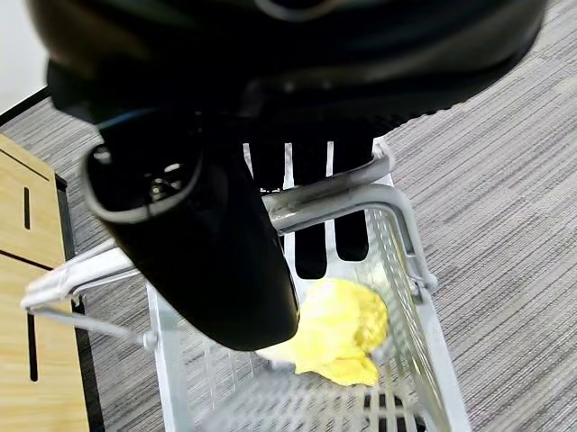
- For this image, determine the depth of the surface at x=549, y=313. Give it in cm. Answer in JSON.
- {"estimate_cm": 51.9}
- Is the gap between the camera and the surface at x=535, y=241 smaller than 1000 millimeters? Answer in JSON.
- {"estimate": true}
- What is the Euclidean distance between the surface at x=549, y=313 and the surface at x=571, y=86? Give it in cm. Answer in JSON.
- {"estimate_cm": 69.3}
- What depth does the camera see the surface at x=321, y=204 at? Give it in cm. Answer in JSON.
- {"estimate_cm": 10.4}
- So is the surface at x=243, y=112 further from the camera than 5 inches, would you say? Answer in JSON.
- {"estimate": false}
